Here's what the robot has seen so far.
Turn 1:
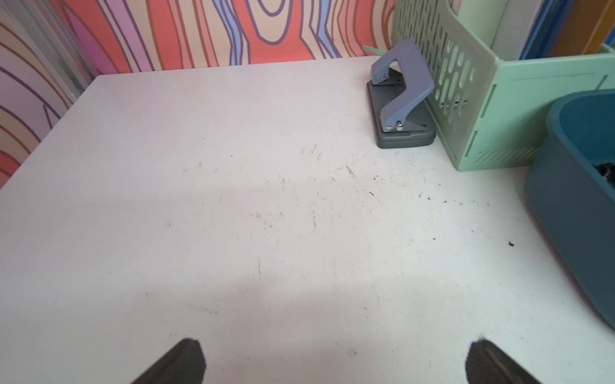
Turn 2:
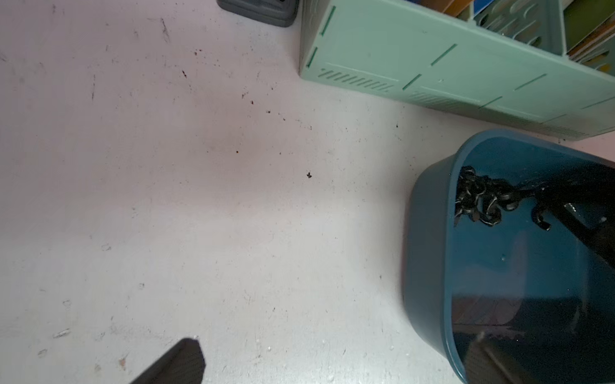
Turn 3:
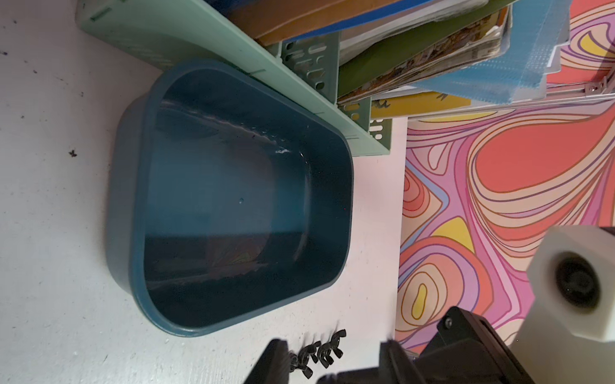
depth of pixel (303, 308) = 37.6 cm
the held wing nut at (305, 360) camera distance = 37.0 cm
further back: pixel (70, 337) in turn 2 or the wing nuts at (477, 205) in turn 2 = the wing nuts at (477, 205) in turn 2
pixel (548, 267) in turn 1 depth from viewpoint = 17.3 cm
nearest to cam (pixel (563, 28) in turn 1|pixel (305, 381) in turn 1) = pixel (305, 381) in turn 1
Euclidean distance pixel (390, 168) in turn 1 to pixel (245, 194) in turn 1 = 12.8 cm
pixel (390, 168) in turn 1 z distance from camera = 24.5 cm
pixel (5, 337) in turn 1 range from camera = 18.7 cm
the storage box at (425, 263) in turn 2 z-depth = 18.1 cm
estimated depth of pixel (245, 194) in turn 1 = 24.4 cm
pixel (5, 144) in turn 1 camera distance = 30.0 cm
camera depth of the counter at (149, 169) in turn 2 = 18.9 cm
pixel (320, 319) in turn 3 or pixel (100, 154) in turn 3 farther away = pixel (320, 319) in turn 3
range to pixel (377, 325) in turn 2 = 21.3 cm
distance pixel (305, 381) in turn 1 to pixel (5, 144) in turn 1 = 35.4 cm
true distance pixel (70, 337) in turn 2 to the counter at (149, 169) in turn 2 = 9.9 cm
